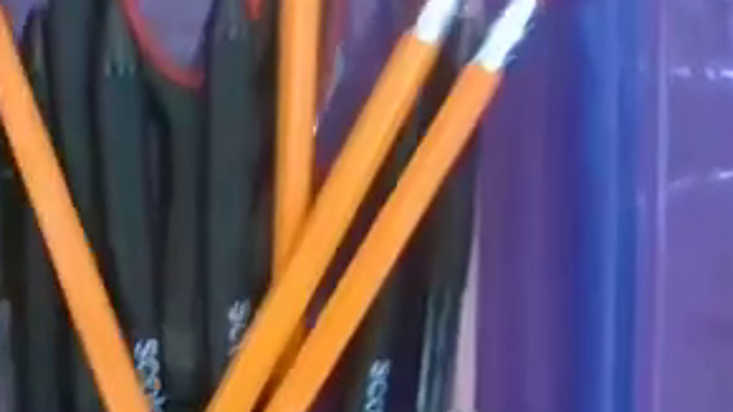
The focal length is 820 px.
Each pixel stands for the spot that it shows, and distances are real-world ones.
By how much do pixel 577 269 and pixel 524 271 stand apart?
15mm

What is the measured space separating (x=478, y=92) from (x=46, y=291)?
0.09 m

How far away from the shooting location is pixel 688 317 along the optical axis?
20.3 cm

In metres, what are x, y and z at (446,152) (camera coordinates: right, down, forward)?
(0.014, -0.009, 0.161)

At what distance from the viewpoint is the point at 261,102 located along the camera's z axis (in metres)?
0.16

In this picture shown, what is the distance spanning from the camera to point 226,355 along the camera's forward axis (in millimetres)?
156

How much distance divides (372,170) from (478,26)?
0.114 ft

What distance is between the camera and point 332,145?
169mm

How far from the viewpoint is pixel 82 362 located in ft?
0.50

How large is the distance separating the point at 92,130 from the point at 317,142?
0.146 feet

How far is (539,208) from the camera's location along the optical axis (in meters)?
0.18

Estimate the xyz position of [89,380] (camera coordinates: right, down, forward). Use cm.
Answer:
(-5.3, 3.4, 15.1)

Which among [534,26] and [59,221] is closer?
[59,221]

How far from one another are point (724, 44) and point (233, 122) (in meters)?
0.12

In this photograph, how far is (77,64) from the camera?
15.3 centimetres

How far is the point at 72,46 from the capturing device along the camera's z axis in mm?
153

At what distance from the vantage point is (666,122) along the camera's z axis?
20.1cm

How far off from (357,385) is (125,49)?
8.0 cm

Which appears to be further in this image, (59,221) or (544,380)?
(544,380)

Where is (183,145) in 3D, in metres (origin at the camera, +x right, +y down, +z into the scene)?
(-0.036, -0.012, 0.158)
